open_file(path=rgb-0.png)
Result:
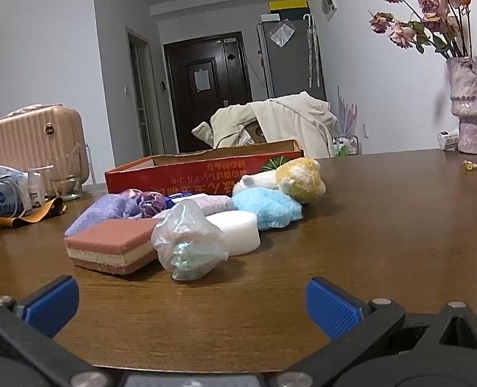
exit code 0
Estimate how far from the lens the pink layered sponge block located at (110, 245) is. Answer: Around 0.297 m
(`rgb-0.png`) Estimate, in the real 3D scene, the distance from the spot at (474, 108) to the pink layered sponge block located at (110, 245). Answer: Around 0.830 m
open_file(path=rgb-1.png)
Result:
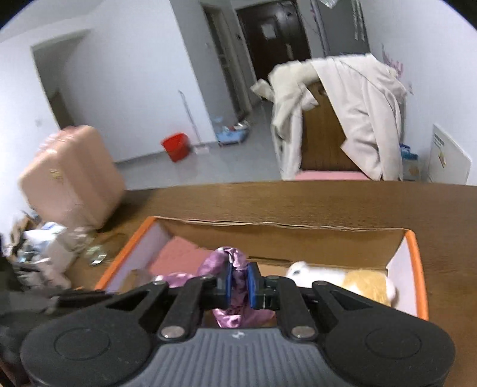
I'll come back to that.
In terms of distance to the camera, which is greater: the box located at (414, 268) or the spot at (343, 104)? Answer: The spot at (343, 104)
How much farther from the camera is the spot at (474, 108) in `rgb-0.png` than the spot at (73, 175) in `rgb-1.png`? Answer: 0.322 m
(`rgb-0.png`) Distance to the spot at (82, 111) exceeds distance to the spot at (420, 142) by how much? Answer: Around 1.620 m
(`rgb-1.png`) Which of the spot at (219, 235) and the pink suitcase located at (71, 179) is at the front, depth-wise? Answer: The spot at (219, 235)
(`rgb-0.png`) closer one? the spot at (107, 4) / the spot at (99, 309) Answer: The spot at (99, 309)
